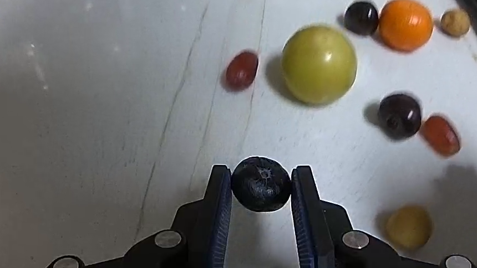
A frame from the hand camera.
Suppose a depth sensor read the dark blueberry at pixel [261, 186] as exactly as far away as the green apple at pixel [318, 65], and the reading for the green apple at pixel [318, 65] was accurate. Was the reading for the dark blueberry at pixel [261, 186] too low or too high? Too high.
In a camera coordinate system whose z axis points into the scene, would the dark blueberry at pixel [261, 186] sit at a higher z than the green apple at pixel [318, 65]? No.
